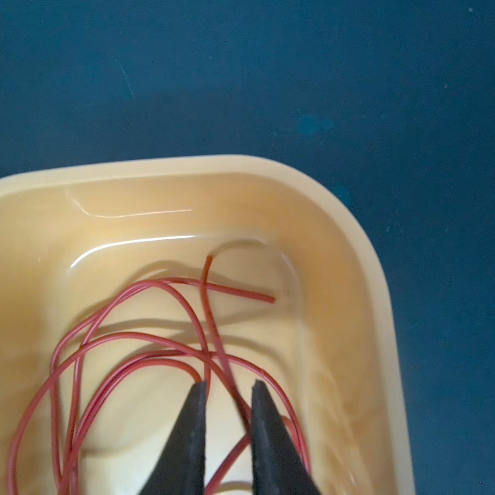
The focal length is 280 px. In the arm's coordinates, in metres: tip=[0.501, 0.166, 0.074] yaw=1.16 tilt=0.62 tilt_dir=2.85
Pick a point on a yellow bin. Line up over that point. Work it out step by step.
Yellow bin: pixel (161, 169)
Spot straight below the gripper: (232, 359)
Gap right in the image ≈ -0.018 m
Gap up in the image ≈ 0.069 m
Image right, in the arm's axes = (cos(yaw), sin(yaw)) = (cos(1.16), sin(1.16)) = (0.399, 0.917)
Image up, in the arm's axes = (-sin(yaw), cos(yaw)) = (-0.917, 0.399)
Move = gap right · image right + gap up · image up = -0.018 · (0.399, 0.917) + 0.069 · (-0.917, 0.399) = (-0.070, 0.011) m
Target = tip + move = (0.501, 0.166) + (-0.070, 0.011) = (0.431, 0.177) m
Distance to move = √((-0.070)² + 0.011²) = 0.071 m
Lined up before the move (within 0.02 m)? 0.071 ≥ 0.02, so no
